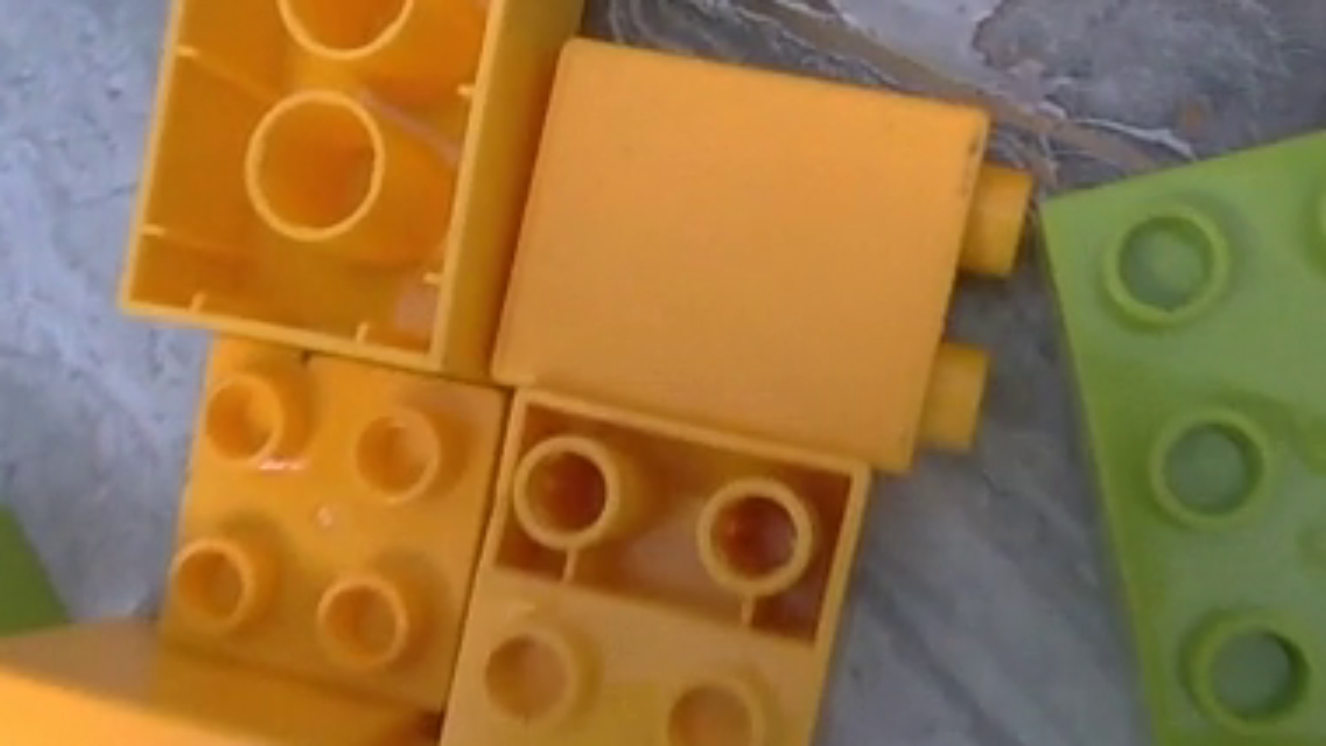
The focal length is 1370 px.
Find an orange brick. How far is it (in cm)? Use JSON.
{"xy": [750, 243], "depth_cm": 11.8}
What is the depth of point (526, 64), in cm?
12.0
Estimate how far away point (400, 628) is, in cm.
12.6
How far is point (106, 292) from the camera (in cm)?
14.8
